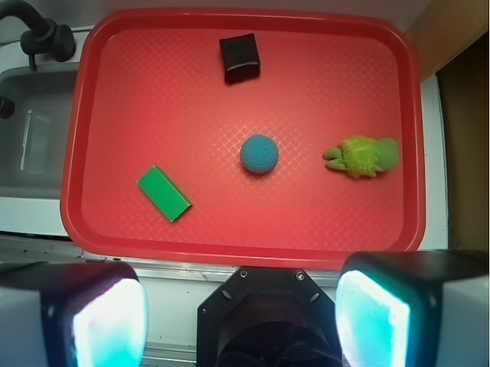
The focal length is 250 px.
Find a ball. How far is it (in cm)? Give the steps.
Pixel: (259, 154)
Endpoints: (241, 148), (277, 160)
Size in the image = √((277 − 241)² + (160 − 148)²) = 38 px
Real size ≈ 4.0 cm
Depth = focal length × real size ÷ size in the image = 250 × 4.0 ÷ 38 = 26.3 cm
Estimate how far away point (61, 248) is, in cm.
29.6
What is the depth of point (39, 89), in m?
0.319
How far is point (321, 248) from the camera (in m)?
0.280
